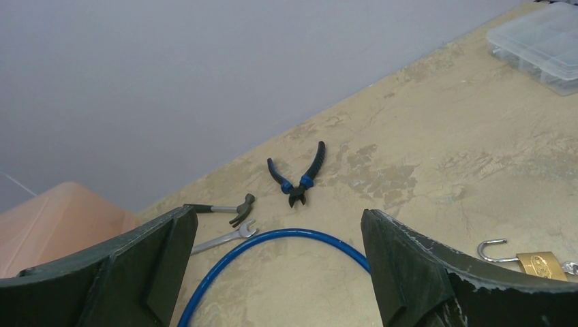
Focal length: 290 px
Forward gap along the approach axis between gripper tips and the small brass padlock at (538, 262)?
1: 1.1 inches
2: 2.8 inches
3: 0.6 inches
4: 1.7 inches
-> 4
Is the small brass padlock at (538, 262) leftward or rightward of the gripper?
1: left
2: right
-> 2
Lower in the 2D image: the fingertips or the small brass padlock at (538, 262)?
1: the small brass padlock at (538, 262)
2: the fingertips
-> 1
